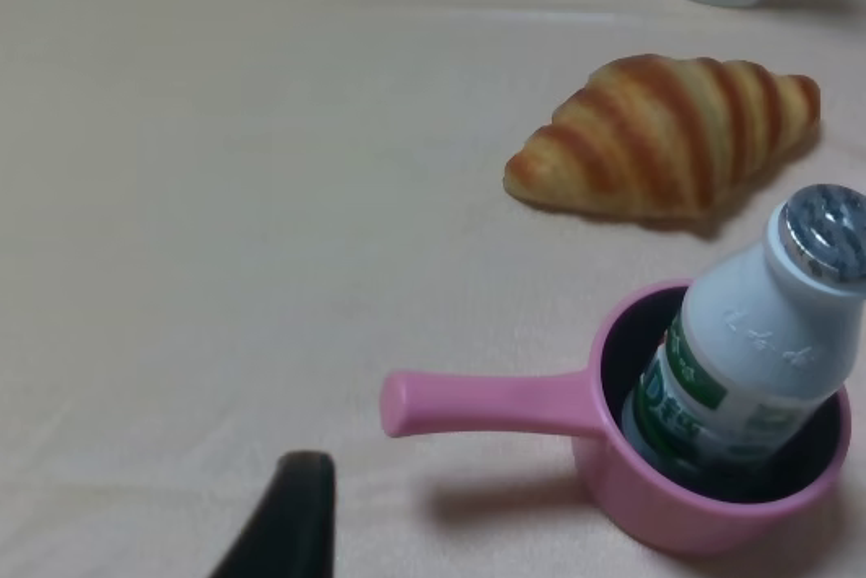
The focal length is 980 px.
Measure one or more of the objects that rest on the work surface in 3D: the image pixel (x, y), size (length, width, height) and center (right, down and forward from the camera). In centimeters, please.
1. croissant: [650, 135], [14.0, 6.4, 4.8], [10.2, -6.2, 42.4] cm

